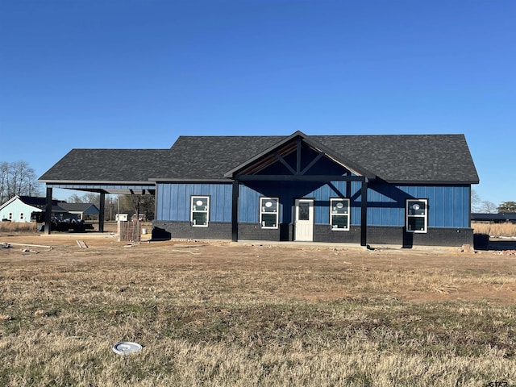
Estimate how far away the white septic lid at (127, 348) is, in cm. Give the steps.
Edges: (112, 348), (142, 348)
True size ≈ 33.8 cm
Size in pixels = 142 - 112 = 30 px
Focal length ≈ 460 px
Depth = focal length · true size / size in pixels = 460 · 33.8 / 30 = 518.3 cm
